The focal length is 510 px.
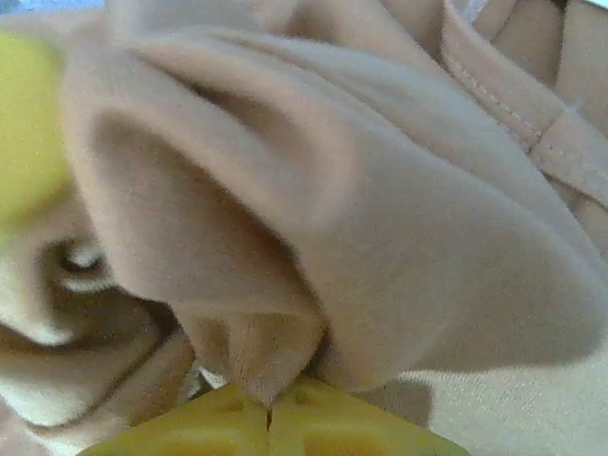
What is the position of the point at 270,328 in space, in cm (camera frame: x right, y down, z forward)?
(-0.5, 1.5, 7.5)

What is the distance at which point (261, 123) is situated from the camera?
0.058 m

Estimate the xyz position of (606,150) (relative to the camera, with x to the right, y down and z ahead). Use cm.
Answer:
(6.1, -1.6, 10.7)

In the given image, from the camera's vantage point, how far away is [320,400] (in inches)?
3.19

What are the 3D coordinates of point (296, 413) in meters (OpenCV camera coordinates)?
(-0.001, 0.027, 0.076)

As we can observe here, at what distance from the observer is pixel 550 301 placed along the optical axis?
0.262ft

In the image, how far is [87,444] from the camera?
0.242 feet

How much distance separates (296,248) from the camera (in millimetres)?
59

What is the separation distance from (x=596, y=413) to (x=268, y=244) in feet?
0.239

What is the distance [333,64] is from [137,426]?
0.058 m

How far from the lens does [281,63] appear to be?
0.062m

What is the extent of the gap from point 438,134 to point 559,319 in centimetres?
3.5

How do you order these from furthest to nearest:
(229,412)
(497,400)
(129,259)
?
(497,400), (229,412), (129,259)

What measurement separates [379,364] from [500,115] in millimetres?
67

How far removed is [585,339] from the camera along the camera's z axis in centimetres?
8.5

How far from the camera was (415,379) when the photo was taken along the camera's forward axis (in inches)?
3.80

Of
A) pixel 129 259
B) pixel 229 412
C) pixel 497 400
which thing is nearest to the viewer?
pixel 129 259

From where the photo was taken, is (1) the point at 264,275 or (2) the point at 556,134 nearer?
(1) the point at 264,275

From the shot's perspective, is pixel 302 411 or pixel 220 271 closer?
pixel 220 271

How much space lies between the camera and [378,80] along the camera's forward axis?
7.5 cm

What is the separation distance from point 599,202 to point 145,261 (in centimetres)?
9.2

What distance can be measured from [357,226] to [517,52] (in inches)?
3.93

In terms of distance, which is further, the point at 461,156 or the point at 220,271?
the point at 461,156
